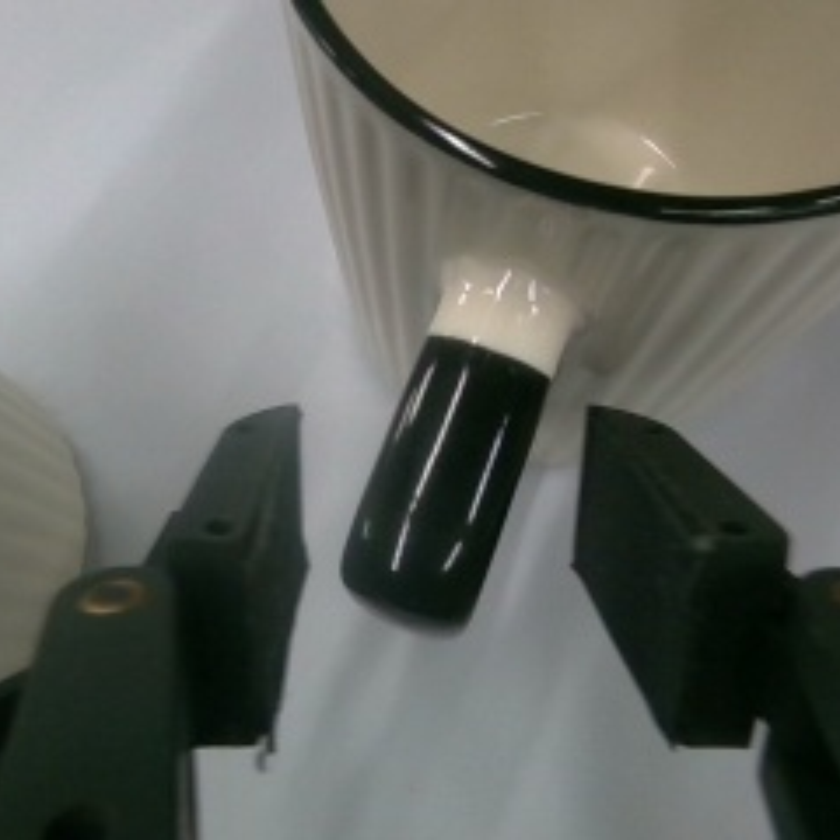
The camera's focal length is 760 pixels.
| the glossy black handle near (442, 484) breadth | 0.014 m |
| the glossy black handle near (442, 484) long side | 0.028 m |
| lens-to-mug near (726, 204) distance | 0.065 m |
